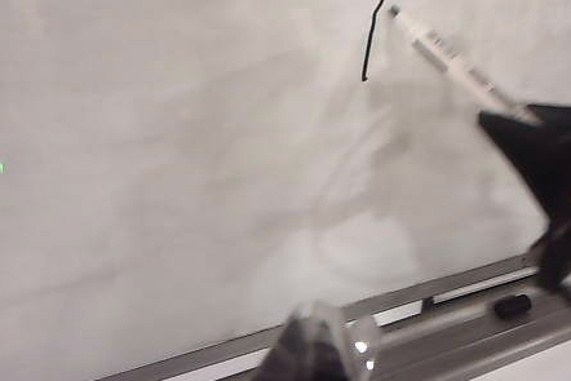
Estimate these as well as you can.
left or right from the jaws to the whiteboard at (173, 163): Left.
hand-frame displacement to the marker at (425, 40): 5.4 centimetres right, 3.4 centimetres up, 21.8 centimetres forward.
